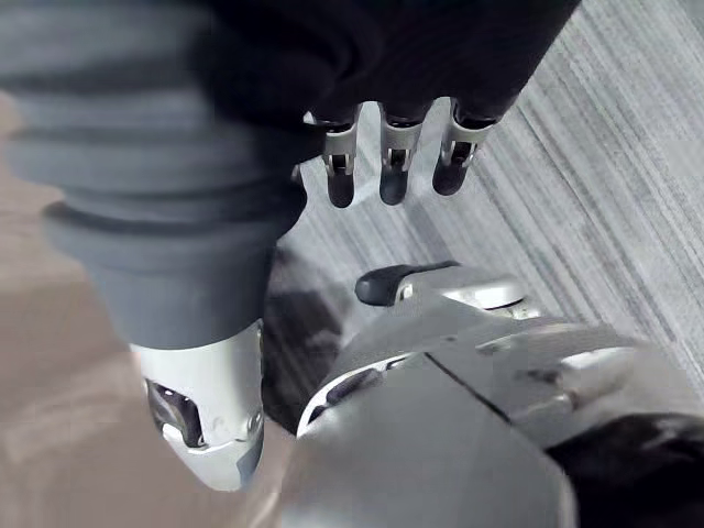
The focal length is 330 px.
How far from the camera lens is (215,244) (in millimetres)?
61

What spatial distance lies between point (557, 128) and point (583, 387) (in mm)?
627

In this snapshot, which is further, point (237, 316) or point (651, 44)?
point (651, 44)

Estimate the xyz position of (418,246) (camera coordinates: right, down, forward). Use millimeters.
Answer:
(132, -53, 584)

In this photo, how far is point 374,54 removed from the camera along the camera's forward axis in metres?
0.07

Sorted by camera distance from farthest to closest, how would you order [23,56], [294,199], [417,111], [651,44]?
[651,44]
[417,111]
[294,199]
[23,56]

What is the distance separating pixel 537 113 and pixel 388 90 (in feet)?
2.00

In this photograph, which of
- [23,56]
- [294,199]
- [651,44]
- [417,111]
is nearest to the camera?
[23,56]

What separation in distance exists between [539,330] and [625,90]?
684mm

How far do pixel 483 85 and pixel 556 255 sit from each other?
0.56 meters

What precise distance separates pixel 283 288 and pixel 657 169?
658mm

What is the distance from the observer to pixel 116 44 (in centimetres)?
4.3

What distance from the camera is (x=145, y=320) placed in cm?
6.8

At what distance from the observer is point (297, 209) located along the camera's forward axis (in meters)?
0.07

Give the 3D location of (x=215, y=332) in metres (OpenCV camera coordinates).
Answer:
(-0.028, 0.012, 0.074)

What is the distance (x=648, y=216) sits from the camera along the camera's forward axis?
1.764ft

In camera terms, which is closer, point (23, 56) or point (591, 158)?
point (23, 56)

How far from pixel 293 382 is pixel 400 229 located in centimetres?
34.6

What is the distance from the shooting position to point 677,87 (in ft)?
1.72

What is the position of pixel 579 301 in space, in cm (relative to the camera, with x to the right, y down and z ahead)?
(39.5, 4.1, 55.7)

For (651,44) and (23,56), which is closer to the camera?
(23,56)

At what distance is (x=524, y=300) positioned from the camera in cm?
18.0

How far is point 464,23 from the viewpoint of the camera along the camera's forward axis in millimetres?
66
